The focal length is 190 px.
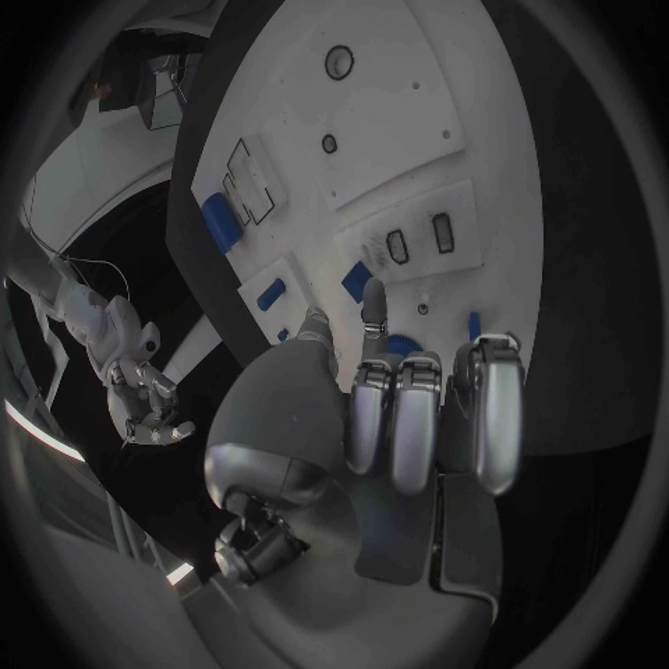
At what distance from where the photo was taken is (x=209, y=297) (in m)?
0.455

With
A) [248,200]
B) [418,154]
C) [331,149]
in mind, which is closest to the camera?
[418,154]

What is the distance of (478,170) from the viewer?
0.086m

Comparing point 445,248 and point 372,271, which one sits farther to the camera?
point 372,271

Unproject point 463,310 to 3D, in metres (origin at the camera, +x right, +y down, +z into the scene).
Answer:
(0.113, -0.018, 0.150)

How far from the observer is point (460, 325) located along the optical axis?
0.524 feet

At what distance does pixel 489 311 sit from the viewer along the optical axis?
0.135 m

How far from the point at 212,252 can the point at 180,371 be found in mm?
1409

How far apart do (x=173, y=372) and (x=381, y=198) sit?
1.707m

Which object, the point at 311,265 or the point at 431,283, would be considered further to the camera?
the point at 311,265

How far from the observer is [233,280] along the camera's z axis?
337mm

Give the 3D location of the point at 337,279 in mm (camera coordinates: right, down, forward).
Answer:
(0, -49, 206)

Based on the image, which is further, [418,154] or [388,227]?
[388,227]

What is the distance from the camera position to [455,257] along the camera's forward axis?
12.2 cm

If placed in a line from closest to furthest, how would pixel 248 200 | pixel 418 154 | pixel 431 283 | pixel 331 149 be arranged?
pixel 418 154
pixel 331 149
pixel 431 283
pixel 248 200

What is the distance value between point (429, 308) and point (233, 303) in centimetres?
39.5

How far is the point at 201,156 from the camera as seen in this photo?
0.184 metres

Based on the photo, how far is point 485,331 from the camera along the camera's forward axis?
0.146m

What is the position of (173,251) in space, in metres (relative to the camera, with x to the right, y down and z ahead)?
(-0.503, -0.205, 0.431)

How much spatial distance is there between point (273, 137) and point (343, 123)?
7.9cm

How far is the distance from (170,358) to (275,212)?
1.599 m

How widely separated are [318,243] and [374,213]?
2.78 inches

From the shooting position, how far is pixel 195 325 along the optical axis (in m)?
1.357
